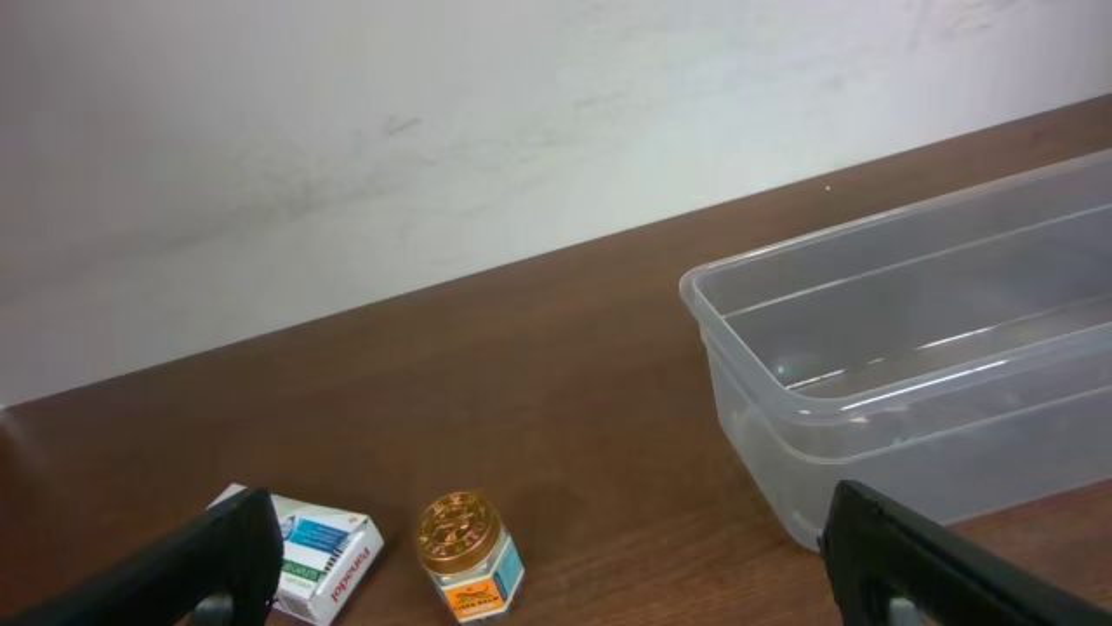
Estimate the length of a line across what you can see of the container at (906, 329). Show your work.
Physical size ≈ 15.9 cm
Edges: (892, 211), (978, 513)
Size in pixels = √((978 - 892)² + (513 - 211)²) = 314 px
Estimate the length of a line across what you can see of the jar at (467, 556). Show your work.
Physical size ≈ 3.9 cm
Edges: (432, 574), (509, 536)
Size in pixels = √((509 - 432)² + (574 - 536)²) = 86 px
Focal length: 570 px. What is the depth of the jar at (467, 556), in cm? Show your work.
Depth = focal length · physical size / size in pixels = 570 · 3.9 / 86 = 25.8 cm
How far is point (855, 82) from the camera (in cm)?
60.8
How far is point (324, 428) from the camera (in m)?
0.445
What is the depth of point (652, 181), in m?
0.618
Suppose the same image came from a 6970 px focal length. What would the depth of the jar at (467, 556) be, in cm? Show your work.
Depth = focal length · physical size / size in pixels = 6970 · 3.9 / 86 = 316.1 cm
